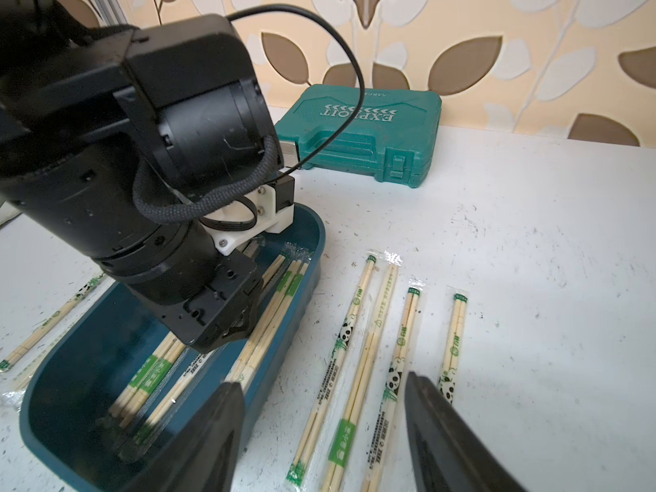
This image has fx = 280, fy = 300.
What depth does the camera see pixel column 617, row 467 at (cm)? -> 20.1 cm
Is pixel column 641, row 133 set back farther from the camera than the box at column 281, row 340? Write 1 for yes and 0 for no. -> 1
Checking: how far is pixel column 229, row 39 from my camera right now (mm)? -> 114 mm
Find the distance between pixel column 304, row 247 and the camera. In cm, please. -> 32.5 cm
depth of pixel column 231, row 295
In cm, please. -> 19.3 cm
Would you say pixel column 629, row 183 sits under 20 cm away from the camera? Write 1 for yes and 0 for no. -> 0
